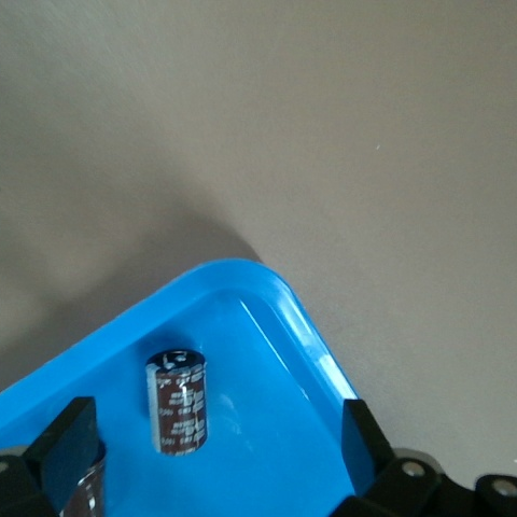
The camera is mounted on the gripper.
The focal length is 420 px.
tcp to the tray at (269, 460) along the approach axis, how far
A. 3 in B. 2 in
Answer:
A
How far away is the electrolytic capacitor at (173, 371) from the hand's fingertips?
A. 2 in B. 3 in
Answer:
A
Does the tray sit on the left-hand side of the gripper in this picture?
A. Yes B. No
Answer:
B
